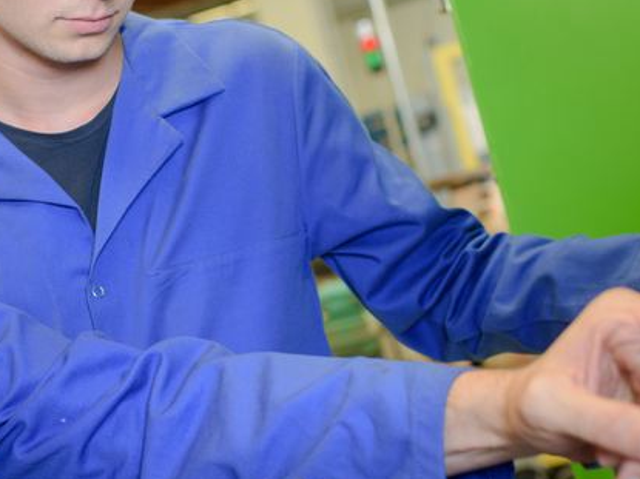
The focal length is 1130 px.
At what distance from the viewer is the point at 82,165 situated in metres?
1.41

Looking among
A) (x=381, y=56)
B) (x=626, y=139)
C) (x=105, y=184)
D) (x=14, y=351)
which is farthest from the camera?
(x=381, y=56)

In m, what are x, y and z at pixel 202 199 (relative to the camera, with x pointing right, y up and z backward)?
(-0.15, 0.05, -1.41)

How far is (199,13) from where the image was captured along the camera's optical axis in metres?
14.8

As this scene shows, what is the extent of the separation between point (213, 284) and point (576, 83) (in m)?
0.67

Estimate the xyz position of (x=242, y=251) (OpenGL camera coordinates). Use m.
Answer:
(-0.10, -0.02, -1.39)

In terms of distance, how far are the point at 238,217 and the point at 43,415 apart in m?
0.39

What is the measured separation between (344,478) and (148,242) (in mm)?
490

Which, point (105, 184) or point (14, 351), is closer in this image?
point (14, 351)

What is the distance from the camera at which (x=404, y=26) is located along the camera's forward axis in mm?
16970

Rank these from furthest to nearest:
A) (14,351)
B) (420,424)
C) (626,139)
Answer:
(626,139) → (14,351) → (420,424)

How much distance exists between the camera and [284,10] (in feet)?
26.8

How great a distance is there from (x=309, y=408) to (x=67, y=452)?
26 centimetres

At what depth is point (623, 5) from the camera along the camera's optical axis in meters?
1.67

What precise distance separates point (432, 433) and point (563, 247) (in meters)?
0.43

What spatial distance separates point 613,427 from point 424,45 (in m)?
15.6

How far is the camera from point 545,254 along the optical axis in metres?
1.32

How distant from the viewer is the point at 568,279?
1.27 metres

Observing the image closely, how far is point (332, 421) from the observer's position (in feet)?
3.27

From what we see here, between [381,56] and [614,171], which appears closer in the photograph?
[614,171]

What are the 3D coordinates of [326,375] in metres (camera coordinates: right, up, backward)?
(0.00, -0.12, -1.03)

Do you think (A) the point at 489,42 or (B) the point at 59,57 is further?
(A) the point at 489,42

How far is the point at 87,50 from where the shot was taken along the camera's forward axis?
51.6 inches
